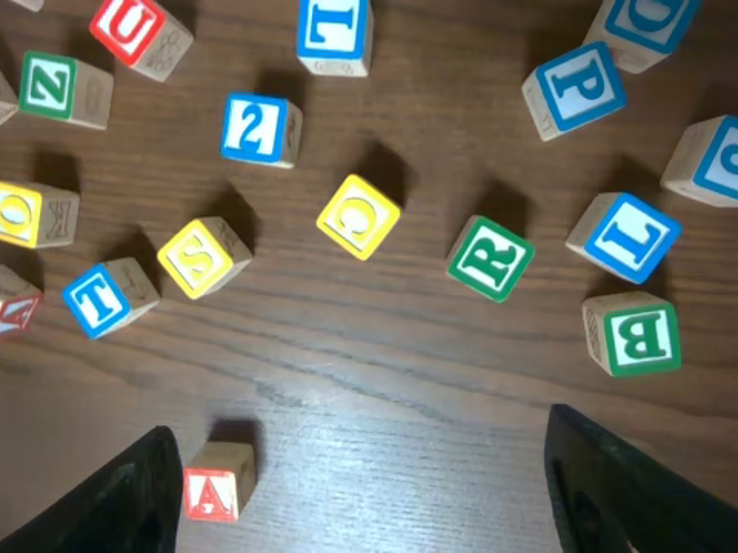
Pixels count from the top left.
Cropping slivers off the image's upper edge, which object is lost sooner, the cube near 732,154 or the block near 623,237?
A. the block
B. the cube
B.

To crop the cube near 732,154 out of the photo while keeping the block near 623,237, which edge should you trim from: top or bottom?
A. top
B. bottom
A.

